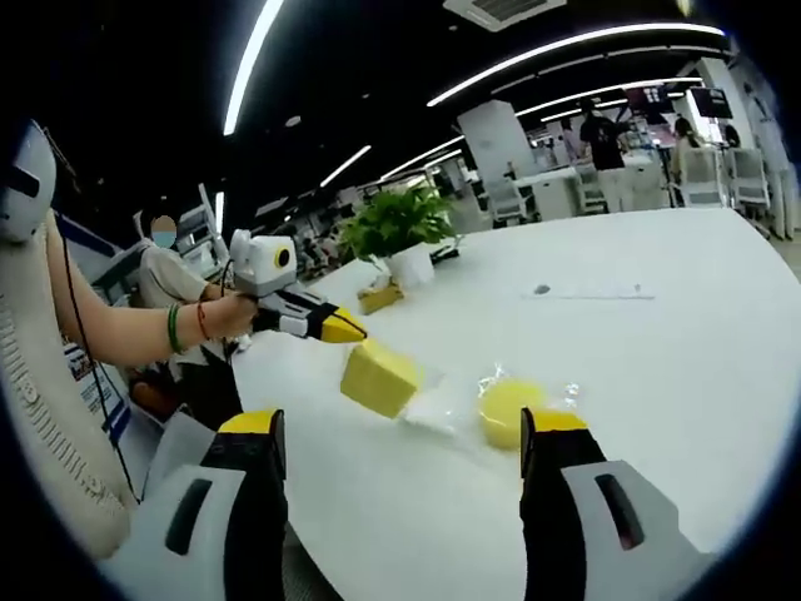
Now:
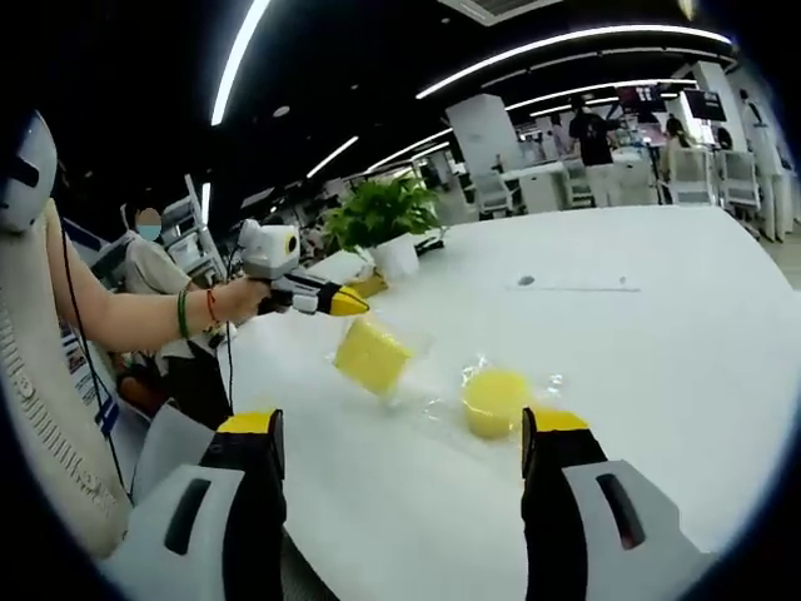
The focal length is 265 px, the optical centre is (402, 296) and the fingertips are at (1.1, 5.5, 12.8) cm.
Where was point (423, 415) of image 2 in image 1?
[435, 426]
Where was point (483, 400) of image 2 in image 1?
[499, 410]
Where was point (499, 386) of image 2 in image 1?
[516, 396]
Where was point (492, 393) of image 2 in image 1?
[508, 404]
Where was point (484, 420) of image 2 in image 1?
[502, 431]
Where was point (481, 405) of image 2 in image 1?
[497, 415]
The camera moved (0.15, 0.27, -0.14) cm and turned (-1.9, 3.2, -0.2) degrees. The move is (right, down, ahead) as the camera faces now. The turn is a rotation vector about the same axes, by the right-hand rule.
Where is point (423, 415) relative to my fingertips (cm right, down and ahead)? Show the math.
Same point in image 1: (435, 426)
Lens distortion: small
With the camera's turn undone = (435, 426) rotated by (1.9, -3.2, 0.2) degrees = (419, 415)
Parallax in x = 419 - 423 = -4 px, too small to triangulate
Depth ≈ 31.9 cm
Right of the camera ≈ 2.8 cm
Down from the camera ≈ 15.4 cm
From the fingertips = (right, down, depth) - fingertips = (2.8, 15.4, 31.9) - (1.1, 5.5, 12.8) = (1.7, 9.9, 19.1) cm
Is that point where the fingertips would close? no
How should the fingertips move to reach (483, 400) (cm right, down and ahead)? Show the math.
Same point in image 1: (499, 410)
Lens distortion: too large to triangulate
Depth ≈ 25.9 cm
Right of the camera ≈ 8.8 cm
Down from the camera ≈ 11.1 cm
From the fingertips = (right, down, depth) - fingertips = (8.8, 11.1, 25.9) - (1.1, 5.5, 12.8) = (7.7, 5.6, 13.1) cm
Is that point where the fingertips would close? no
